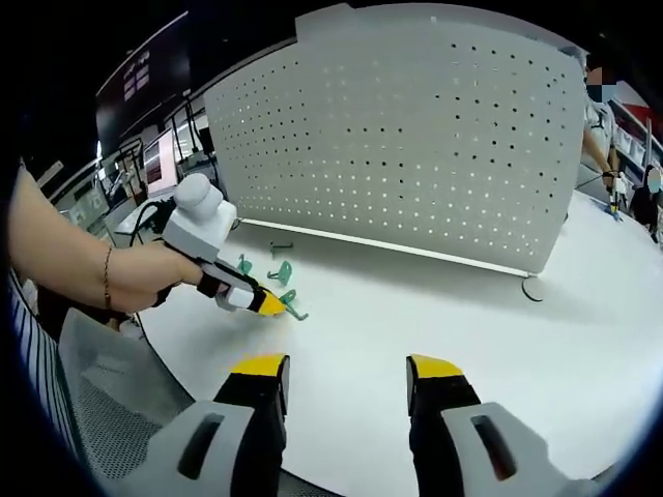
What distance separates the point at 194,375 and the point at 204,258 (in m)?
0.175

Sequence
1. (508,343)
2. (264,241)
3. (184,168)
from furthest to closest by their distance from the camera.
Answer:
(184,168) > (264,241) > (508,343)

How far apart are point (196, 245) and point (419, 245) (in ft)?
1.061

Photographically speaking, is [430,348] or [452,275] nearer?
[430,348]

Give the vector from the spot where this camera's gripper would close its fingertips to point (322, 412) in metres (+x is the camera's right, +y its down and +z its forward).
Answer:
(-0.033, 0.107, 0.054)

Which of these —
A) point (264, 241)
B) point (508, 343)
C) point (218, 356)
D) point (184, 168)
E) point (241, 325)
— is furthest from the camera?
point (184, 168)

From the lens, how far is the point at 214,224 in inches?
7.25

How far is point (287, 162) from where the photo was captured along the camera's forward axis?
370 mm

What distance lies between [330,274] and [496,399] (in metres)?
0.298

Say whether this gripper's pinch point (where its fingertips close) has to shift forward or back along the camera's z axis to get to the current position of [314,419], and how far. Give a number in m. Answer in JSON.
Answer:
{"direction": "forward", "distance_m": 0.047}

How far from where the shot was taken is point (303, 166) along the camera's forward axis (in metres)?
0.362

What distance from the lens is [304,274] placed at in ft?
1.168

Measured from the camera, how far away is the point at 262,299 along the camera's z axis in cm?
24.4

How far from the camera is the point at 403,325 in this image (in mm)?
259

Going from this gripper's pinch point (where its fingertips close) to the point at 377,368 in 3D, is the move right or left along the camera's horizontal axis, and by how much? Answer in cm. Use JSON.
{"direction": "right", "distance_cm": 2.6}

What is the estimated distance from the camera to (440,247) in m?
0.338

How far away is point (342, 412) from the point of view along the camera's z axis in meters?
0.180

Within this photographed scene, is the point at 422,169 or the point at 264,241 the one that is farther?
the point at 264,241

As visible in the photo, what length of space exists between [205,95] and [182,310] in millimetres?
482

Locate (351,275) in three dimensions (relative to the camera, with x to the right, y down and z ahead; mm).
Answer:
(12, 34, 342)

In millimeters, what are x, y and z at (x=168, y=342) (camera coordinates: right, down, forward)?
(-290, 145, 252)

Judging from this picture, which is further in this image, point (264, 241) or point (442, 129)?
point (264, 241)

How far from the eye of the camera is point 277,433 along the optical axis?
0.200 feet

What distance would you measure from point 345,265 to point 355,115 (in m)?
0.239

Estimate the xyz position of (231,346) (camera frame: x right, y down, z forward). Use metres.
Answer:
(-0.154, 0.126, 0.252)

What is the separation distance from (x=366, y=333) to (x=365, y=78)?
13.36 inches

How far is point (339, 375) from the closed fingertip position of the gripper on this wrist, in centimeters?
11.9
